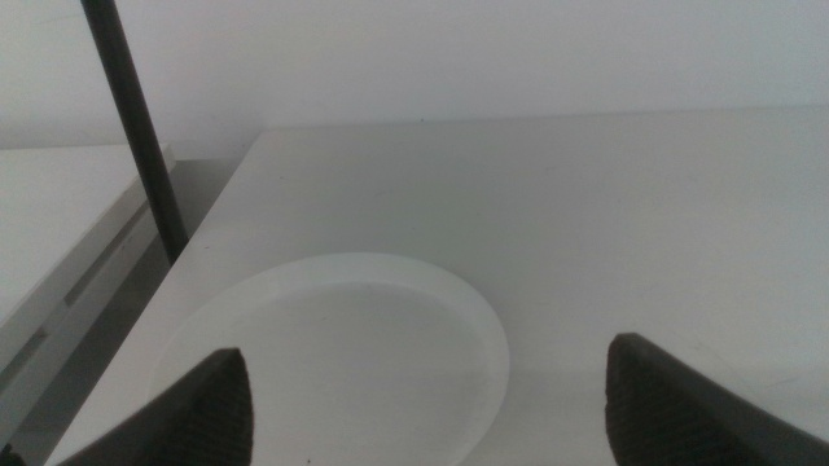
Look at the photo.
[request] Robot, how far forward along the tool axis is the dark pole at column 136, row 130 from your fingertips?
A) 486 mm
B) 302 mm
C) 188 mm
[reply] B)
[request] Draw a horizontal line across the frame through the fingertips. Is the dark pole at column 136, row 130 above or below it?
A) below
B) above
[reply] B)
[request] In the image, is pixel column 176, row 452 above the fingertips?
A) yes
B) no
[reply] B)
